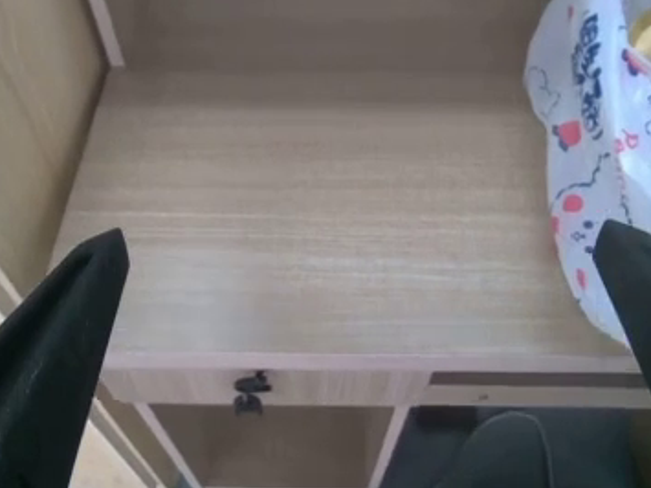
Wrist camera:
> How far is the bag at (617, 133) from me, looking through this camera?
37.4 centimetres
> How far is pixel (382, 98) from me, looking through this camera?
54.1 centimetres
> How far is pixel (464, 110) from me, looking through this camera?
53.5 centimetres
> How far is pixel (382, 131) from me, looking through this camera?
51.6 centimetres
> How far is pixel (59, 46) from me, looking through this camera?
47.0 centimetres
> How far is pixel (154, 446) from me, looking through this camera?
79.2 centimetres
